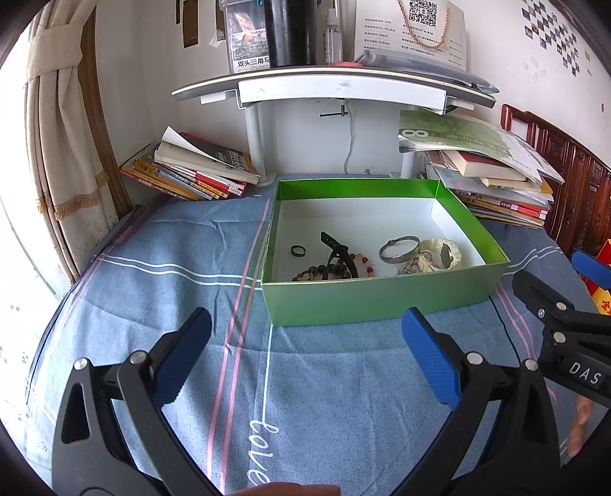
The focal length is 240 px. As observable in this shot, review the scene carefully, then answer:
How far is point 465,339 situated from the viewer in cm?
20.1

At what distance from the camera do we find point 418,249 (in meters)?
0.28

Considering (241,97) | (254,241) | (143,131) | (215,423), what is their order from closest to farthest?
(215,423)
(241,97)
(254,241)
(143,131)

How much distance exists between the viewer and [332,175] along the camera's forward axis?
0.56 m

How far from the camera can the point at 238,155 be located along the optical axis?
1.672 feet

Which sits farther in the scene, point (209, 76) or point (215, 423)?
point (209, 76)

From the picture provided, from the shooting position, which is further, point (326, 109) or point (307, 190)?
point (326, 109)

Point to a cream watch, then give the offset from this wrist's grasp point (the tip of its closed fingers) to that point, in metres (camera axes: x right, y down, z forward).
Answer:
(445, 253), offset (0.189, -0.020, 0.146)

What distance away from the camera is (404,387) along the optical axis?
0.17m

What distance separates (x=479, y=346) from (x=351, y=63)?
1.302 ft

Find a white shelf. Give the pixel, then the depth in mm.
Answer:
[332,86], 212 mm

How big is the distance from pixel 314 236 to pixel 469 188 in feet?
0.92

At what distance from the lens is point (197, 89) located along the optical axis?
0.23 metres

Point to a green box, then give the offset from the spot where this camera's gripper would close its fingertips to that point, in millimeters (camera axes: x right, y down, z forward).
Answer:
(382,301), offset (74, 21, 81)

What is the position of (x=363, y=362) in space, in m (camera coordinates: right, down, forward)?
(0.057, 0.116, 0.202)

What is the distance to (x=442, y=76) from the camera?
0.22 m

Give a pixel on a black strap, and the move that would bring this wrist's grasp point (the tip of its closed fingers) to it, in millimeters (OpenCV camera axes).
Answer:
[336, 250], offset (40, -25, 164)

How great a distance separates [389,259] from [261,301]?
0.17 metres

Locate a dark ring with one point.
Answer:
[298, 250]

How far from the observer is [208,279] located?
0.29 m

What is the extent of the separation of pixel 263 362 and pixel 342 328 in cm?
8.9

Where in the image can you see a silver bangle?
(399,249)

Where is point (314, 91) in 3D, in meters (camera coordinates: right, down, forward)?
(0.010, -0.164, 0.217)
